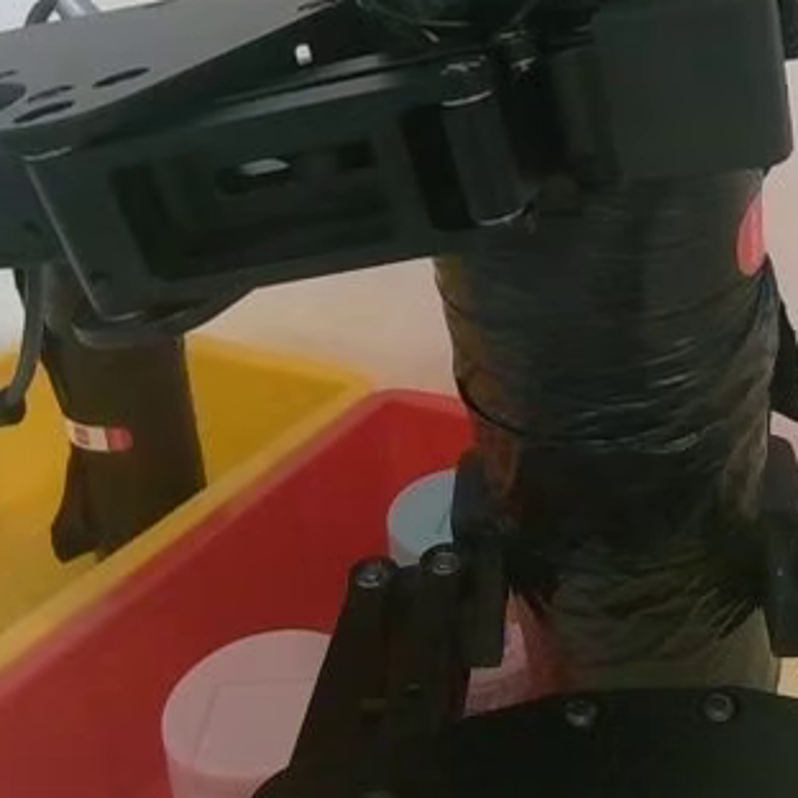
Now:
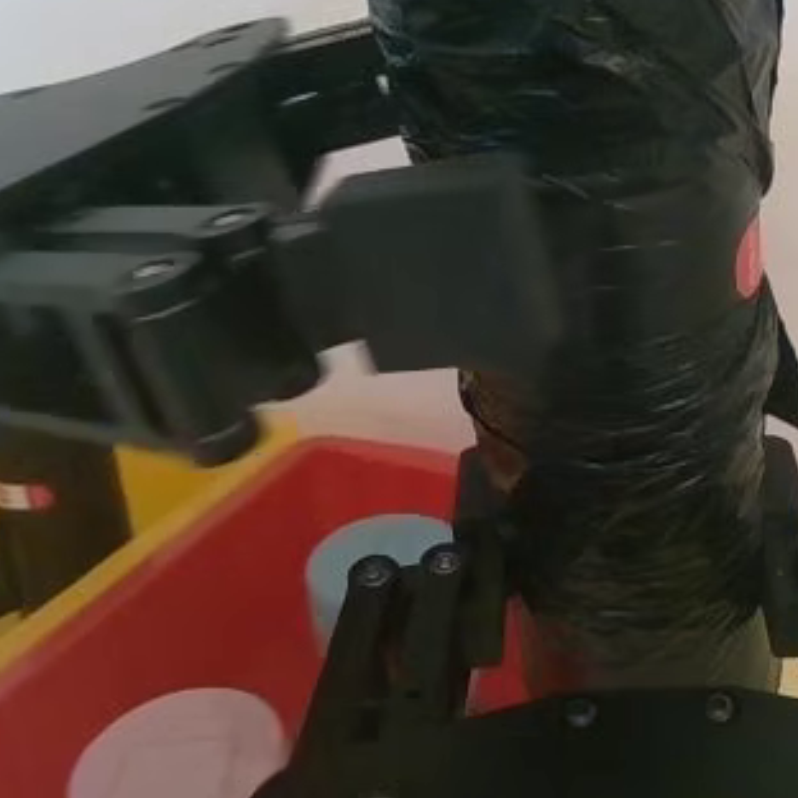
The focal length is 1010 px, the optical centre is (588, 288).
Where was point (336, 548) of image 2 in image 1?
[413, 500]
